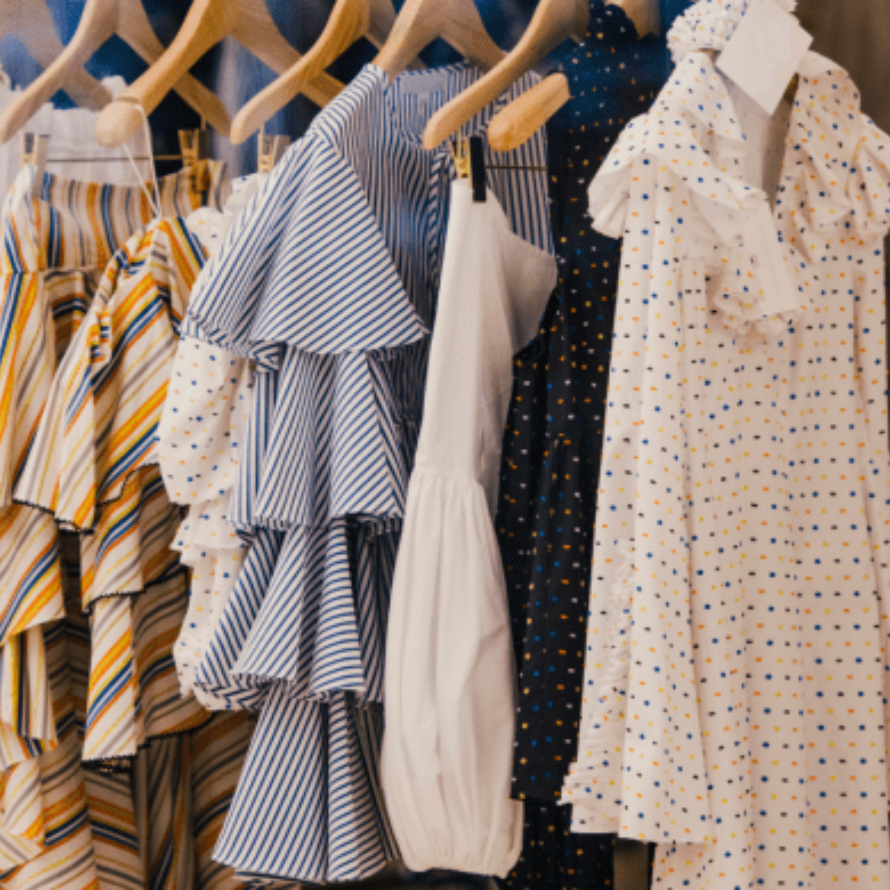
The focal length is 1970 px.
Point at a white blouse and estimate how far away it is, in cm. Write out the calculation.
Pixel: (457, 564)
Endpoints: (443, 866), (491, 201)
Size in pixels = √((491 − 443)² + (866 − 201)²) = 667 px
Real size ≈ 67.0 cm
Depth = focal length × real size ÷ size in pixels = 1970 × 67.0 ÷ 667 = 197.9 cm
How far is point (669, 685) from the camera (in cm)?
183.2
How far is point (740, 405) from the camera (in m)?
1.947
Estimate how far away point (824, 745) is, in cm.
194.7
